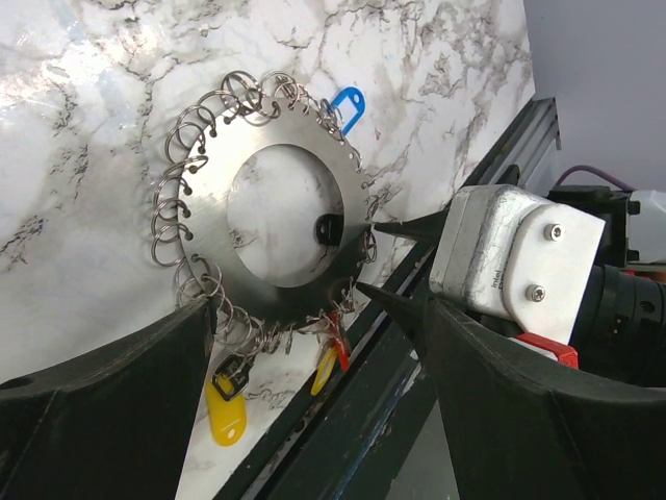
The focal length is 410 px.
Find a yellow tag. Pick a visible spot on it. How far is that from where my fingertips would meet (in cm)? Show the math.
Where the fingertips would meet: at (318, 306), depth ~ 14.9 cm
Yellow tag: at (325, 369), depth ~ 29.6 cm
Forward = object depth - fingertip depth = 29.6 - 14.9 = 14.7 cm
Right of the fingertips ~ -0.1 cm
Down from the fingertips ~ 6.4 cm
Straight-line distance = sqrt(forward**2 + right**2 + down**2) = sqrt(14.7**2 + (-0.1)**2 + 6.4**2) = 16.0 cm
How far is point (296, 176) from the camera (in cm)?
26.4
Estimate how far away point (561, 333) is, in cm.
17.3
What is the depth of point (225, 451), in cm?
23.4
